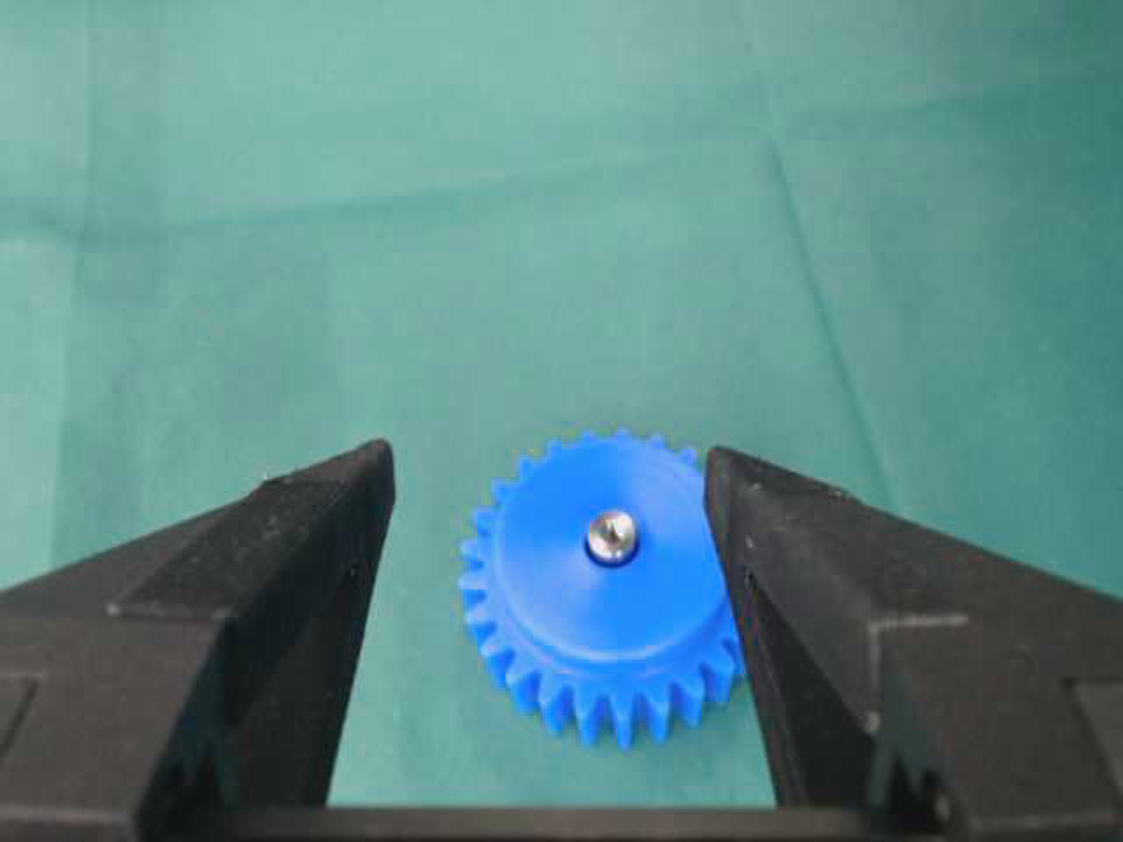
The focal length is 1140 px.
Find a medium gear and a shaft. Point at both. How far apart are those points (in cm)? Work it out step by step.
Medium gear: pixel (597, 588), depth ≈ 27.0 cm
Shaft: pixel (611, 535), depth ≈ 27.4 cm
Offset in the image plane ≈ 1.3 cm
Depth offset = 27.4 - 27.0 = 0.4 cm
Straight-line distance = sqrt(offset in the image plane^2 + depth offset^2) = sqrt(1.3^2 + 0.4^2) = 1.4 cm
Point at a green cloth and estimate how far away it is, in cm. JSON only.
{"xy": [525, 209], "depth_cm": 38.2}
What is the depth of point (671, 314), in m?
0.358
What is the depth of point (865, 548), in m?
0.111
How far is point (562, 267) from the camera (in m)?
0.369
